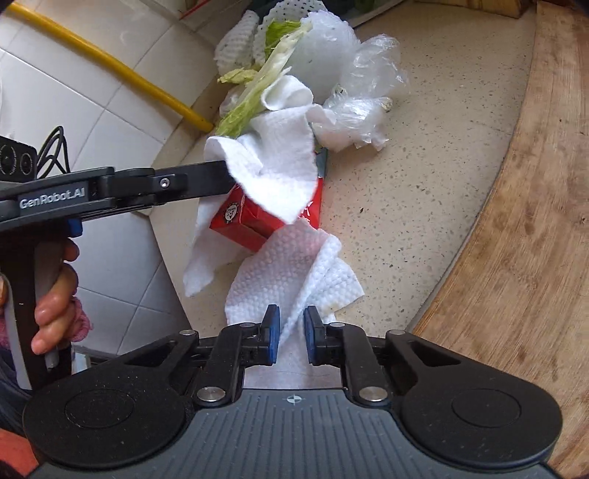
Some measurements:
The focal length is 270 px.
proximity winner the point at (349, 77) vs the yellow pipe at (110, 63): point at (349, 77)
farthest of the point at (148, 359) and the point at (503, 139): point at (503, 139)
the point at (198, 25) depth (from camera) (inches): 11.2
3D distance between the yellow pipe at (110, 63) and the point at (349, 77) (inches): 13.0
the point at (369, 140) z-depth (inches): 7.2
